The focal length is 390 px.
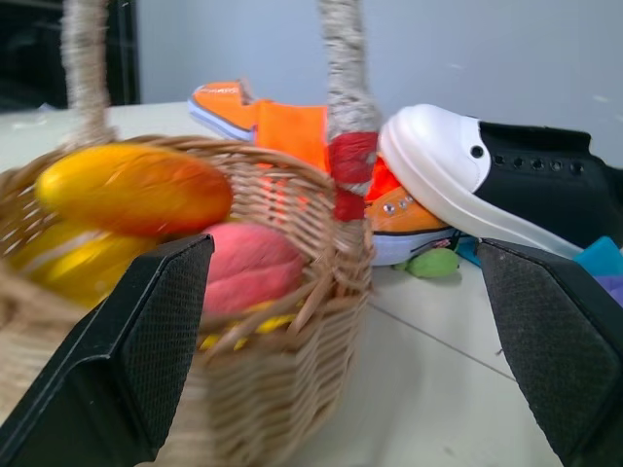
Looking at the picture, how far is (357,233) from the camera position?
0.502 feet

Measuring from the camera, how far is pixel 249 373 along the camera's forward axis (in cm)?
13.1

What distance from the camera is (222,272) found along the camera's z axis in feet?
0.713

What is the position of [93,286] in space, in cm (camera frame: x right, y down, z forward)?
(-10.7, 2.7, 19.2)

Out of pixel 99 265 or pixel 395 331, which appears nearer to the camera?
pixel 99 265

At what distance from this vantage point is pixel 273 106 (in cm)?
48.7

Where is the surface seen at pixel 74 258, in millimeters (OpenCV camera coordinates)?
(-117, 13, 192)

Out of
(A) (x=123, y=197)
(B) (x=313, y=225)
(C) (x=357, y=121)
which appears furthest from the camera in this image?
(B) (x=313, y=225)

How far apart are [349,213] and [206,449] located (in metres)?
0.107

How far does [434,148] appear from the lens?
338 millimetres

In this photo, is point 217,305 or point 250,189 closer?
point 217,305

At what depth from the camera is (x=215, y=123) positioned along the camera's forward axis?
620 mm

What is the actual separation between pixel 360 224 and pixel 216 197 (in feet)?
0.359

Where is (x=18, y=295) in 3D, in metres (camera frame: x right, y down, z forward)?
(-0.091, 0.020, 0.120)

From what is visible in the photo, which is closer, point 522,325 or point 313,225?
point 522,325

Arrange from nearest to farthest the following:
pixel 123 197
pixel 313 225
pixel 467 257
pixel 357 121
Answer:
pixel 357 121
pixel 123 197
pixel 313 225
pixel 467 257

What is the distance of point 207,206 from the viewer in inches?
8.86

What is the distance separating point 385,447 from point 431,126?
0.262 meters

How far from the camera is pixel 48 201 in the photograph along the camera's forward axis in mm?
181

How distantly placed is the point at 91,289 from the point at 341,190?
0.447ft

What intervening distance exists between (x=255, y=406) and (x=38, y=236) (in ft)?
0.492

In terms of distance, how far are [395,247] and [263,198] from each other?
0.135m

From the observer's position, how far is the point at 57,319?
0.381 ft
